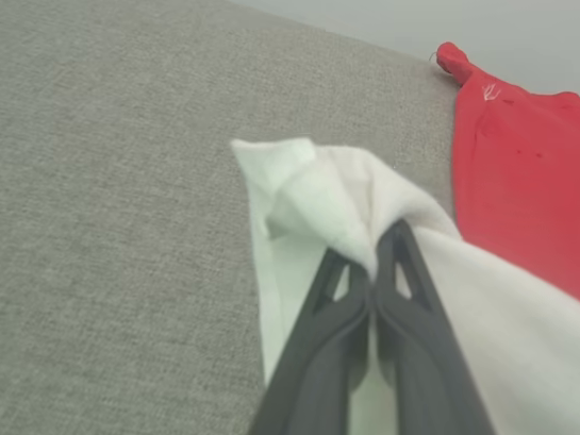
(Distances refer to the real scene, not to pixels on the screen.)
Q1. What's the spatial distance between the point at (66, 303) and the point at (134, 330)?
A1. 2.2 centimetres

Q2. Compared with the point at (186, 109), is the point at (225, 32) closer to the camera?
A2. nope

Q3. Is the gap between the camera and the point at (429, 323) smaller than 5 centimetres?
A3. nope

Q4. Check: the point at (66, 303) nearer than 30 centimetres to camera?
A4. yep

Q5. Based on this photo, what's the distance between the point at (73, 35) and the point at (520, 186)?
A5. 24.2 centimetres

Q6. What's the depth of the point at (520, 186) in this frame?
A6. 25.1 centimetres

